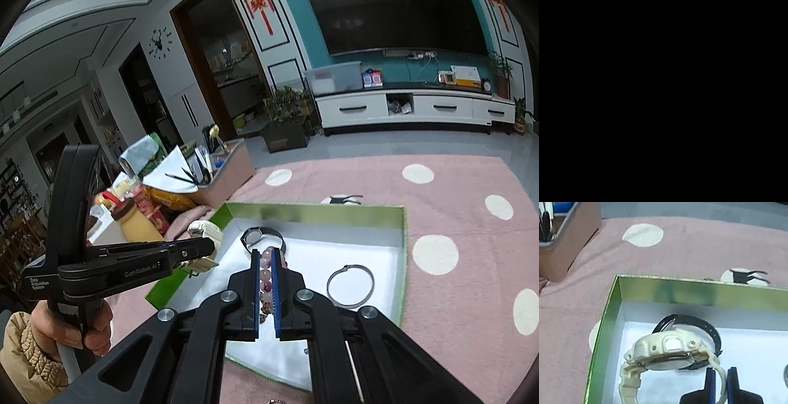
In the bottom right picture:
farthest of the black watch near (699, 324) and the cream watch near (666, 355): black watch
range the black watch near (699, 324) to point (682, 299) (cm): 4
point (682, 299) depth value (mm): 239
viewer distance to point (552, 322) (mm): 271
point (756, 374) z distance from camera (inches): 9
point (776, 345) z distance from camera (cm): 25
